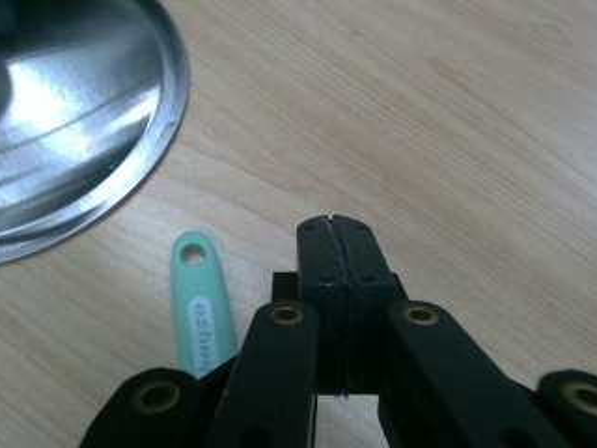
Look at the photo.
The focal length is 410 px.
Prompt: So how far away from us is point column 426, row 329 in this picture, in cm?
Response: Its depth is about 6.8 centimeters.

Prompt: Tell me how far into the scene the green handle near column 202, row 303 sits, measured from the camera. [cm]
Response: About 12.3 centimeters.

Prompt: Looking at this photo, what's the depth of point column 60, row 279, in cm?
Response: The camera is 12.7 centimeters from point column 60, row 279.

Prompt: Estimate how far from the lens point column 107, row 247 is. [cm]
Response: Maybe 13.3 centimeters.

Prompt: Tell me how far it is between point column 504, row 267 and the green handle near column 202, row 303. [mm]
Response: I'd say 107 millimeters.

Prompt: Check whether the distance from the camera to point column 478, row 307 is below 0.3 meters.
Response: Yes.

